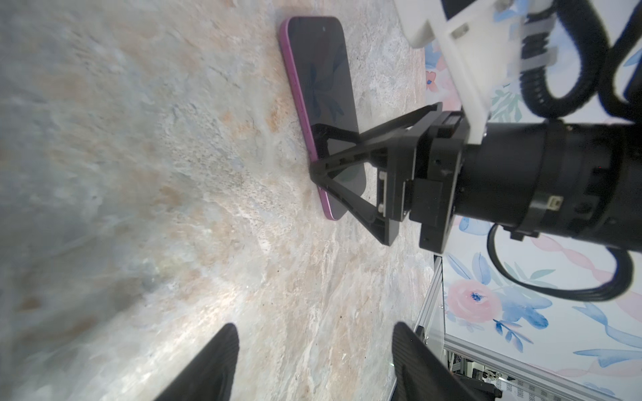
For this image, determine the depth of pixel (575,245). 42.8 cm
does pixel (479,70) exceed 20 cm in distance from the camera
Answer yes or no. no
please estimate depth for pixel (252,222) 14.5 cm
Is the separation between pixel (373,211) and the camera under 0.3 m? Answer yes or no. yes
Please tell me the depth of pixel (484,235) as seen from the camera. 52.2 cm
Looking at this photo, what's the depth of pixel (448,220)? 12.6 cm
